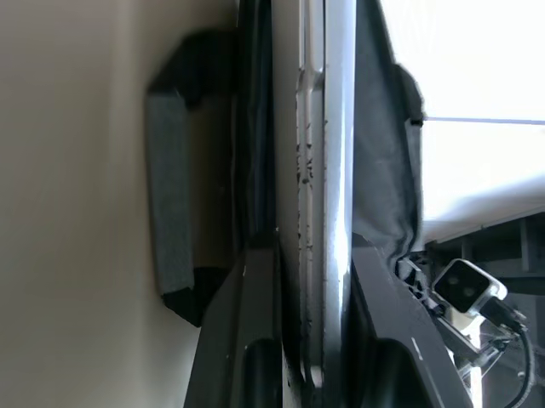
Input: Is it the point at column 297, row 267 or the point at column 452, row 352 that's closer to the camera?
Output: point at column 297, row 267
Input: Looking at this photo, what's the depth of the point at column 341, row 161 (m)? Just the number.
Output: 0.06
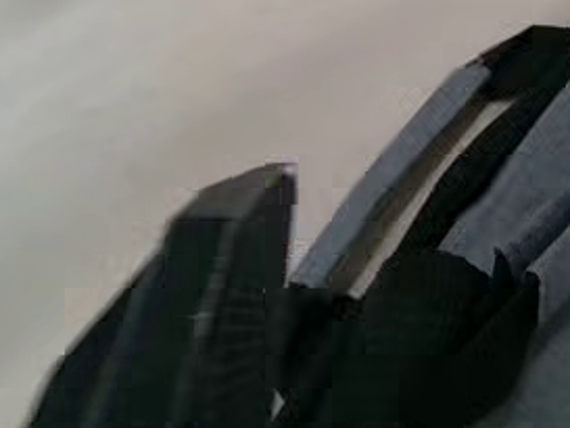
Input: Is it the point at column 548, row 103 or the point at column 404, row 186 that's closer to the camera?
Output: point at column 548, row 103
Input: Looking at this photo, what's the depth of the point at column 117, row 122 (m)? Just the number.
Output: 0.31
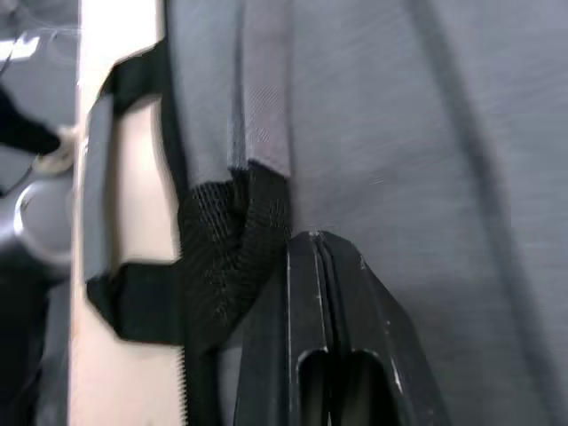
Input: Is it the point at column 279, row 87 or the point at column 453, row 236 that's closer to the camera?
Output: point at column 453, row 236
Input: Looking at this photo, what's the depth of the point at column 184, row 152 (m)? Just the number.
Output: 0.14
